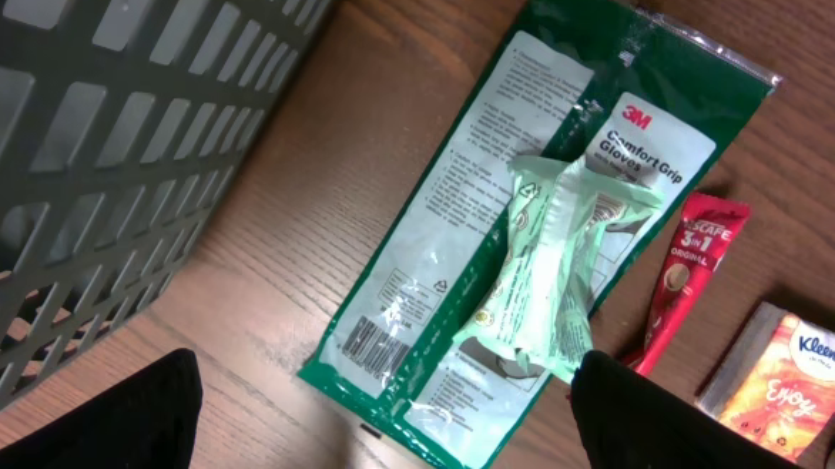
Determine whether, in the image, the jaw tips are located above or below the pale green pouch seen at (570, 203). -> Below.
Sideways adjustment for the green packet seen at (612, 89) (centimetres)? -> 13.1 cm to the right.
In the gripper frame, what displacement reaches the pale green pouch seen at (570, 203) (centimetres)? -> 9.7 cm to the right; 2.7 cm down; 14.3 cm forward.
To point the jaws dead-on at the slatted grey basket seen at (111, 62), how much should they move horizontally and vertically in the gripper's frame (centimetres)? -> 6.7 cm to the left; 5.5 cm up.
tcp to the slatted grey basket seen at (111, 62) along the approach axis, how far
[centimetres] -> Around 4.9 cm.
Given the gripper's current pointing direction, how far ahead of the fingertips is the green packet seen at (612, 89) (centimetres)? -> Around 19.5 cm.
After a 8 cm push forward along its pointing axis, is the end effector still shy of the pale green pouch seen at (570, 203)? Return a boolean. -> True
